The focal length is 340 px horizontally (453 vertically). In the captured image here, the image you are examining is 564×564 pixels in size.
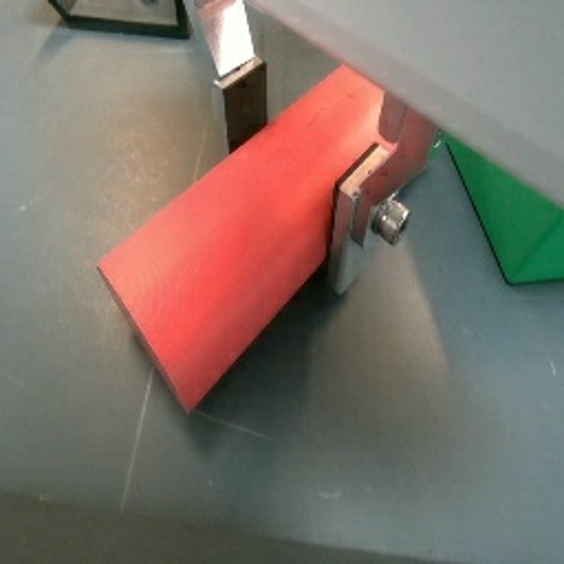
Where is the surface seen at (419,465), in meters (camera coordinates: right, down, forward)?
(0.049, 0.047, 0.117)

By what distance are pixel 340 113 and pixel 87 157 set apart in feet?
0.417

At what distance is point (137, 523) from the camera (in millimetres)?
104

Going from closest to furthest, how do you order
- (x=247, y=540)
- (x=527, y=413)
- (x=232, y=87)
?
(x=247, y=540) < (x=527, y=413) < (x=232, y=87)

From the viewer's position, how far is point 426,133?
107 millimetres

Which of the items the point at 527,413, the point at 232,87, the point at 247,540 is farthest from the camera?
the point at 232,87

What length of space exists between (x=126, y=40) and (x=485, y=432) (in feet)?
0.830

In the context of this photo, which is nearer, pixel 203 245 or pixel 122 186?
pixel 203 245

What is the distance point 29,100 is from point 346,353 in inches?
7.95

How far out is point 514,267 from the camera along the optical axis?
0.145 metres

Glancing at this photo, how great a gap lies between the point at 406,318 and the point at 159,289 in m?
0.097

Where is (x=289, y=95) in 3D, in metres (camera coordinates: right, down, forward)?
(0.008, -0.082, 0.201)

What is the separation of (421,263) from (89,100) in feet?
0.624

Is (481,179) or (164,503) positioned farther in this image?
(481,179)

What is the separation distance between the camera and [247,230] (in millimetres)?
123

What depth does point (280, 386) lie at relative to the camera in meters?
0.127

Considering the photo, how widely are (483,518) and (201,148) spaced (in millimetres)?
168

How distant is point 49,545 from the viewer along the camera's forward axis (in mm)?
91

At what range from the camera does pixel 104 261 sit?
0.118 meters

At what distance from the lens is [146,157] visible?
17.6cm

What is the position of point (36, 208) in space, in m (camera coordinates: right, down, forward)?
(-0.112, -0.026, 0.159)

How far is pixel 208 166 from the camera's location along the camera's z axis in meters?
0.174

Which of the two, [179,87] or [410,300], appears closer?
[410,300]
